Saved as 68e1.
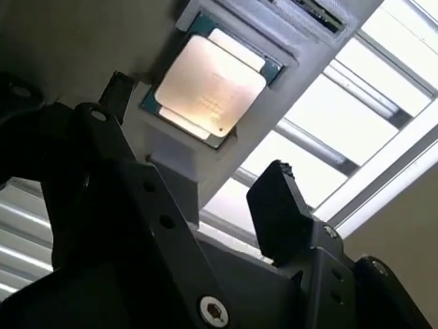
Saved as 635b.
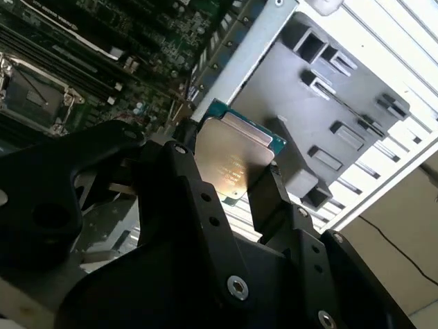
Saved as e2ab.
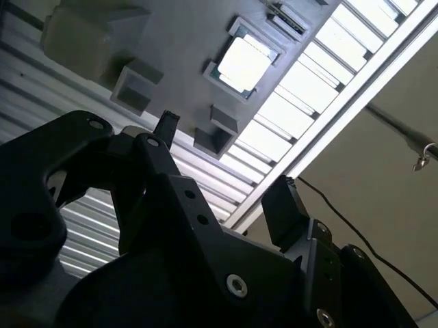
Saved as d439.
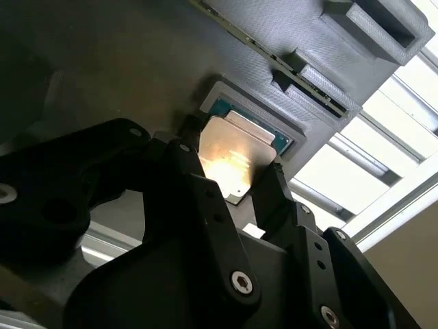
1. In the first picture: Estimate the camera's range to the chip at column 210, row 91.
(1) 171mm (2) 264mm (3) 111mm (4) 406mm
(1)
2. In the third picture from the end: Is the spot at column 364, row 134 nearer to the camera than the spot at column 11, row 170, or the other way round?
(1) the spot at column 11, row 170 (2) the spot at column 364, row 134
(1)
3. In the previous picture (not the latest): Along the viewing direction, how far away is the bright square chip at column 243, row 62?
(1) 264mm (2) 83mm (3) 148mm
(1)
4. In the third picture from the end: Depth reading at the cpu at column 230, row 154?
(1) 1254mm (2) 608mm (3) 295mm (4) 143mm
(4)
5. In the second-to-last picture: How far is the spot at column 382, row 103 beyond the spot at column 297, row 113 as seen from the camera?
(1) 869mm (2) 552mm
(1)
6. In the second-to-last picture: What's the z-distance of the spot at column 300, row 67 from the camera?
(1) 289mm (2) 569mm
(1)
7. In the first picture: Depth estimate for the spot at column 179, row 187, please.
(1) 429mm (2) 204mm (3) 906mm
(2)
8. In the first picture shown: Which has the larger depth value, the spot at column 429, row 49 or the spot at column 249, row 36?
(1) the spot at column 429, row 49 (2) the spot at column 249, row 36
(1)
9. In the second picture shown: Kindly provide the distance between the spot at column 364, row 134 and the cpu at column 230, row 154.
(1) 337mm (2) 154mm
(1)
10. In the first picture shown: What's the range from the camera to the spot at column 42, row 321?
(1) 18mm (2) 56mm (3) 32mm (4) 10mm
(2)
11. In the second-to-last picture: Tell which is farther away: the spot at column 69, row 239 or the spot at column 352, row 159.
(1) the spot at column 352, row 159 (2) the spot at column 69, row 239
(1)
